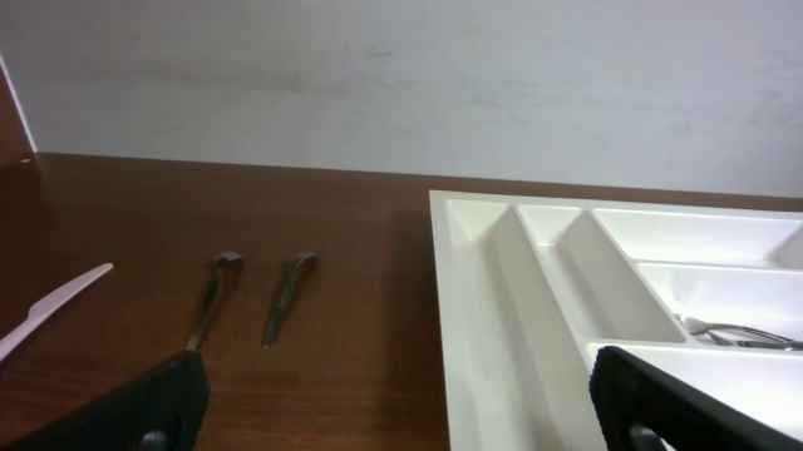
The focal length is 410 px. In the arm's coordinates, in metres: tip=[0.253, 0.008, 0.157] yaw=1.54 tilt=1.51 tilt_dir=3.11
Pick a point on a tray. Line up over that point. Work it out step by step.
Tray: pixel (572, 274)
Where the gripper would land: below the image
Error right in the image ≈ 0.189 m
Error up in the image ≈ 0.282 m
Image right, in the arm's axes = (cos(yaw), sin(yaw)) = (cos(1.54), sin(1.54)) = (0.031, 1.000)
Image up, in the arm's axes = (-sin(yaw), cos(yaw)) = (-1.000, 0.031)
Move = error right × image right + error up × image up = 0.189 × (0.031, 1.000) + 0.282 × (-1.000, 0.031) = (-0.276, 0.198) m
Goal = tip + move = (0.253, 0.008) + (-0.276, 0.198) = (-0.023, 0.206) m
Length of the move = √((-0.276)² + 0.198²) = 0.340 m
Already lined up (within 0.02 m)? 0.340 ≥ 0.02, so no
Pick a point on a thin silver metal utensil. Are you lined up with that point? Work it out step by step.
Thin silver metal utensil: pixel (303, 257)
Where the gripper would land: below the image
Error right in the image ≈ -0.094 m
Error up in the image ≈ 0.281 m
Image right, in the arm's axes = (cos(yaw), sin(yaw)) = (cos(1.54), sin(1.54)) = (0.031, 1.000)
Image up, in the arm's axes = (-sin(yaw), cos(yaw)) = (-1.000, 0.031)
Move = error right × image right + error up × image up = -0.094 × (0.031, 1.000) + 0.281 × (-1.000, 0.031) = (-0.284, -0.085) m
Goal = tip + move = (0.253, 0.008) + (-0.284, -0.085) = (-0.031, -0.077) m
Length of the move = √((-0.284)² + (-0.085)²) = 0.296 m
Lined up (within 0.02 m)? 0.296 ≥ 0.02, so no
